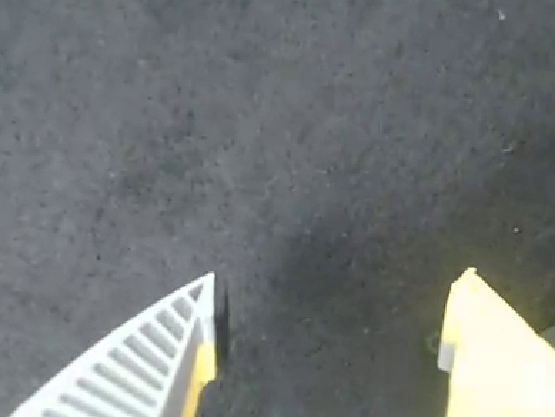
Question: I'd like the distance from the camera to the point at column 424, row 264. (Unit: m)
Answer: 0.151

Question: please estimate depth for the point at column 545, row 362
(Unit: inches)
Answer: 4.0

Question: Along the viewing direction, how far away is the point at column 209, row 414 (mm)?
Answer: 156

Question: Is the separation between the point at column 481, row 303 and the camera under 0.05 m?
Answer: No.

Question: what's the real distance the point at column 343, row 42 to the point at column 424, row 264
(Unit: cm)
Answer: 5.4

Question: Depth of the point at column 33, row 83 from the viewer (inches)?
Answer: 5.6

